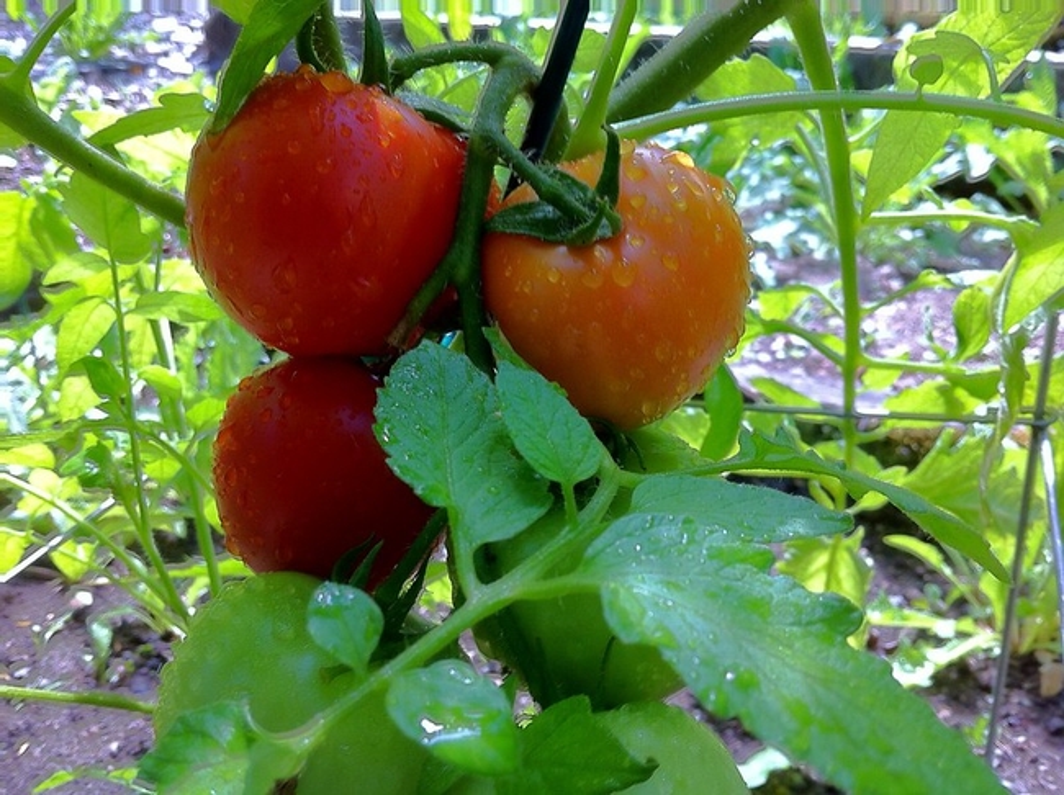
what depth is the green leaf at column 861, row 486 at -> 0.362 m.
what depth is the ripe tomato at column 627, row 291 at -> 0.370 m.
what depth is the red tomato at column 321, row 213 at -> 0.368 m.
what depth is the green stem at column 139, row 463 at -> 0.605 m.
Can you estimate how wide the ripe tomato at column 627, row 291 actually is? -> 0.064 m
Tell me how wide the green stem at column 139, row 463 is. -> 0.004 m
